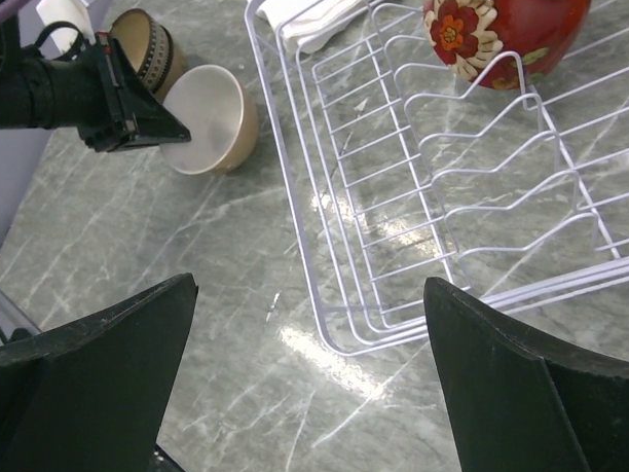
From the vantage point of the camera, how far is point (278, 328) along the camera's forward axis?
0.402 meters

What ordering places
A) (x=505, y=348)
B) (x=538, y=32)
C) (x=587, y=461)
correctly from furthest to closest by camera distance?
(x=538, y=32) → (x=505, y=348) → (x=587, y=461)

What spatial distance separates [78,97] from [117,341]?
13.22 inches

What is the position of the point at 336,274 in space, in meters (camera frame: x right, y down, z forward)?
(0.020, 0.035, 0.372)

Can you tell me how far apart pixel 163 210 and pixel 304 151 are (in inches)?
9.33

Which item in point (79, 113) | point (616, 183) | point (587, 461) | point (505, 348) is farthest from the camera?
point (79, 113)

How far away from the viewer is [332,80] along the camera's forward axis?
430 millimetres

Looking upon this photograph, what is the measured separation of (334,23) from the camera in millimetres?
419

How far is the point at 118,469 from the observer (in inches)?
3.87

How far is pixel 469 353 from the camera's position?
0.338 feet

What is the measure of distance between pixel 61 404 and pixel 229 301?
1.185ft

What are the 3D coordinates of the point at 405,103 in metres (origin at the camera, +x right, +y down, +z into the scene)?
(0.087, -0.126, 0.383)

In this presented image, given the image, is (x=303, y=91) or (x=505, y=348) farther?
(x=303, y=91)

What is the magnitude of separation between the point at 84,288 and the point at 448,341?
1.800 feet

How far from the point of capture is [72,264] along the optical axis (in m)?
0.563

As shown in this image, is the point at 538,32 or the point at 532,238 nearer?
the point at 538,32

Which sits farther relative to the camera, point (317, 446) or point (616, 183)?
point (317, 446)

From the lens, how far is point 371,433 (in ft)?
1.125

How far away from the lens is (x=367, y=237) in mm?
379

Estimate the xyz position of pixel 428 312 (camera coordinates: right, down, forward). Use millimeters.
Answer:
(41, 28, 146)

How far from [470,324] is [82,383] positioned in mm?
90

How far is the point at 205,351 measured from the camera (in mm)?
436

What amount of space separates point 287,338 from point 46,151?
20.84 inches
